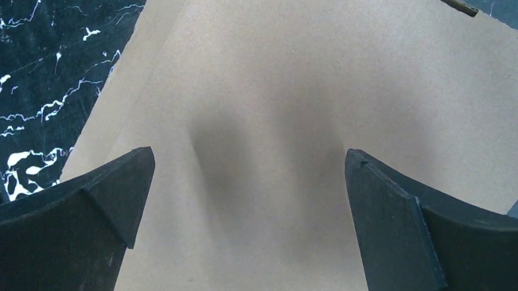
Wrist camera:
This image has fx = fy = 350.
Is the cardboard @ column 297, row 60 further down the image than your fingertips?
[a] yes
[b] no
[b] no
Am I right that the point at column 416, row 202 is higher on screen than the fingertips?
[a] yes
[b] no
[b] no
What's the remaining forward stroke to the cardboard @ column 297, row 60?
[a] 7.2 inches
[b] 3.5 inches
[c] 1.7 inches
[c] 1.7 inches
